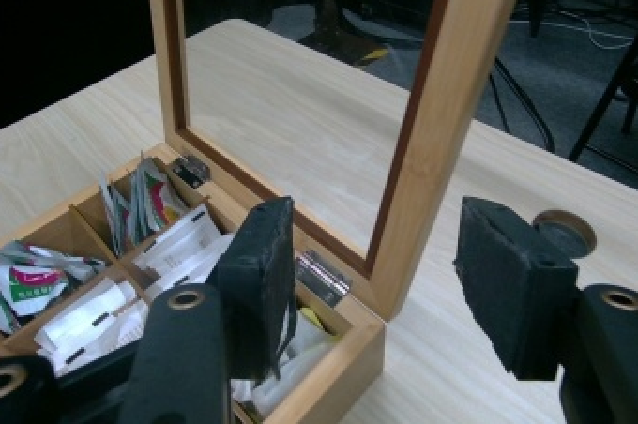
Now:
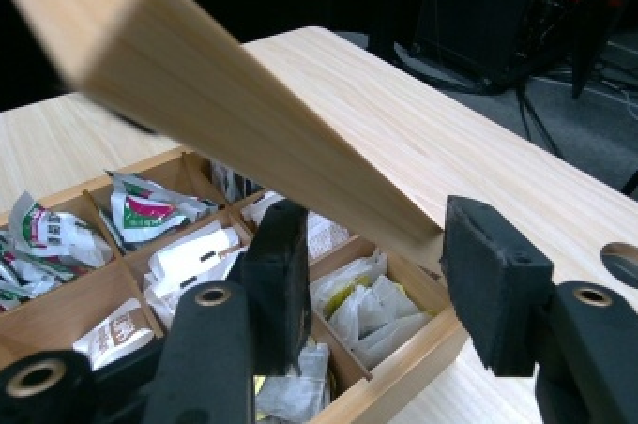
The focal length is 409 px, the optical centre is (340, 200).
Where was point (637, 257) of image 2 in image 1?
[571, 222]
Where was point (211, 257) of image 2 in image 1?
[104, 320]
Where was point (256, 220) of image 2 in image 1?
[154, 266]
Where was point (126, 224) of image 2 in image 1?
[15, 297]
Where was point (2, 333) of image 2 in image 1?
out of view
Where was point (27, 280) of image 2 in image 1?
out of view
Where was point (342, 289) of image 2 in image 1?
hidden
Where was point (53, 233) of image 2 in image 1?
out of view
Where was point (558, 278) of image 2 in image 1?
hidden
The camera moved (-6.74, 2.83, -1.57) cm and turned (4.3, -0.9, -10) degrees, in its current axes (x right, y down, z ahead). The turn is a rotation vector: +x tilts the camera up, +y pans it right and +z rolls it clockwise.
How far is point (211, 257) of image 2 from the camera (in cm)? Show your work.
Same point in image 1: (104, 320)
Lens distortion: small
Corrected for the turn = (104, 320) rotated by (-4.3, 0.9, 10) degrees = (88, 309)
Disparity in x = 88 − 211 = -123 px
Pixels from centre = 88 − 340 = -252 px
Depth = (focal length × move right − pixels from centre × move ahead) ÷ disparity = (409 × (-6.74) − (-252) × (-1.57)) ÷ (-123) = (-2756.66 − 395.64) ÷ (-123) = -3152.3 ÷ (-123) = 25.6 cm
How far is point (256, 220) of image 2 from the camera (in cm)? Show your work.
Same point in image 1: (154, 266)
Lens distortion: small
Corrected for the turn = (154, 266) rotated by (-4.3, 0.9, 10) degrees = (148, 264)
Disparity in x = 148 − 256 = -108 px
Pixels from centre = 148 − 340 = -192 px
Depth = (focal length × move right − pixels from centre × move ahead) ÷ disparity = (409 × (-6.74) − (-192) × (-1.57)) ÷ (-108) = (-2756.66 − 301.44) ÷ (-108) = -3058.1 ÷ (-108) = 28.3 cm
